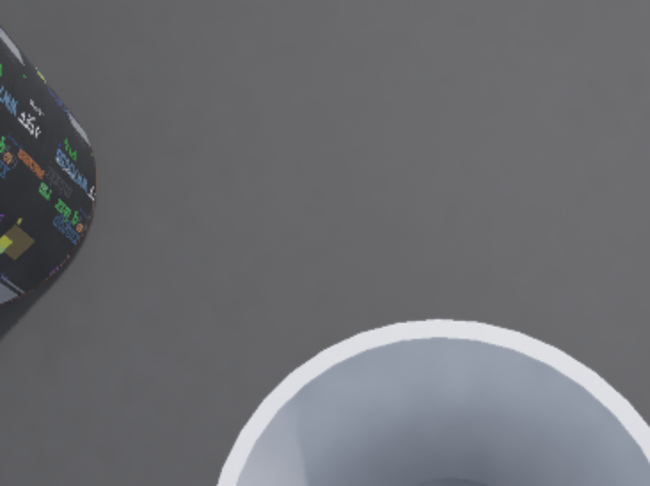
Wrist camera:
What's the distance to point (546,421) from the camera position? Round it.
20 centimeters
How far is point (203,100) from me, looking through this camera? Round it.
32 centimeters
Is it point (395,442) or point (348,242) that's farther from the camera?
point (348,242)
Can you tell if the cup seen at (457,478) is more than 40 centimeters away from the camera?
no
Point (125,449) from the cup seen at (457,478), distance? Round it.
9 centimeters
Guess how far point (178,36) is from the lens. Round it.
33 centimeters
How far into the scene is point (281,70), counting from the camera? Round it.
32 centimeters
